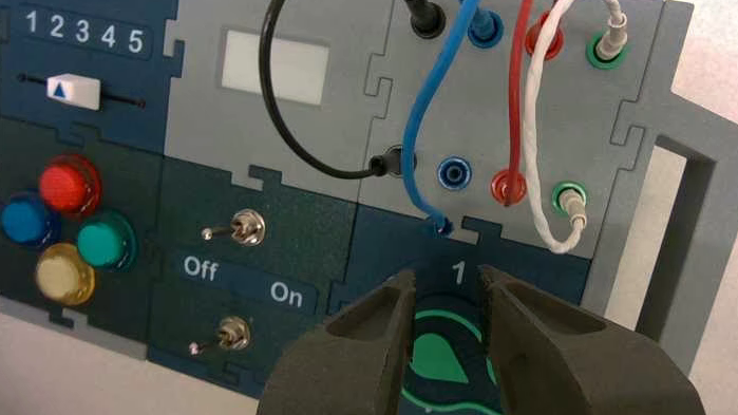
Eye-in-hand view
In a mirror-image copy of this photo, is the green knob to the left or right of the grey handle?
right
A box must be placed so both the grey handle and the empty blue socket are to its left in the image. Which one should it sit just beside, the empty blue socket or the grey handle?
the grey handle
